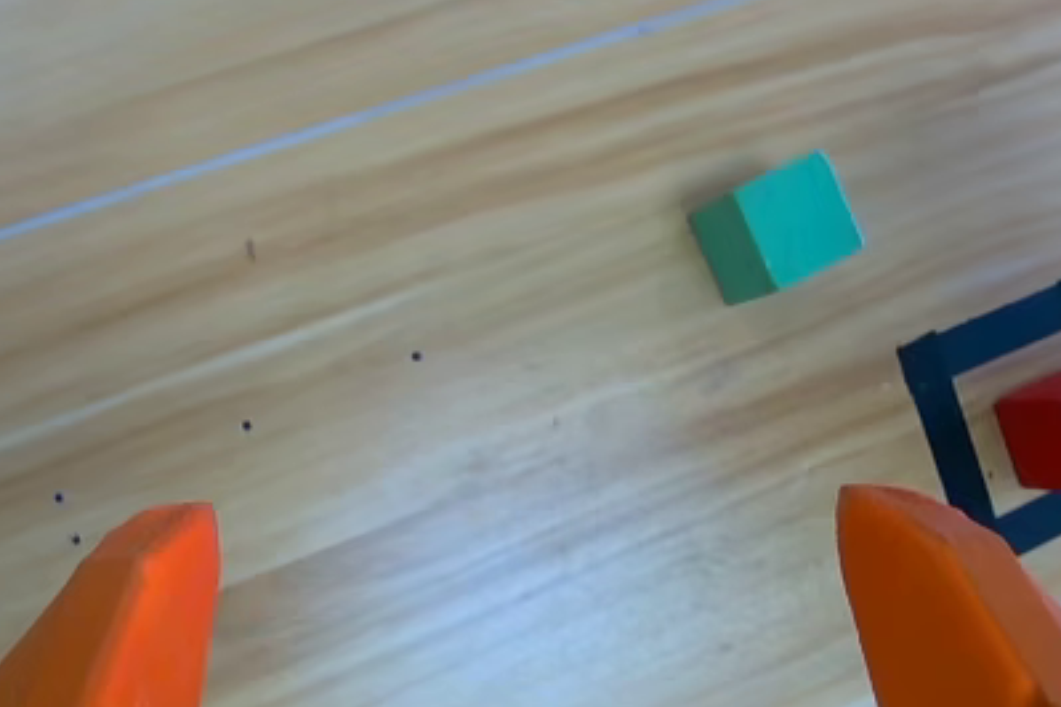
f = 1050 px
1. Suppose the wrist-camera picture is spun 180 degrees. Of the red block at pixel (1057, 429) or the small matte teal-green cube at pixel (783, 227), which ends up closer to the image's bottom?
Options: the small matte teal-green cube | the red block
the small matte teal-green cube
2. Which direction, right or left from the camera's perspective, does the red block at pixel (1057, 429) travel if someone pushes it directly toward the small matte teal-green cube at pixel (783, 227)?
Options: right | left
left
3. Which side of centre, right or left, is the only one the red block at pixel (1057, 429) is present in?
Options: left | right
right
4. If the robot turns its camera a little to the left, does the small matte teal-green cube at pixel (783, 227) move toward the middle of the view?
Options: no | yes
no
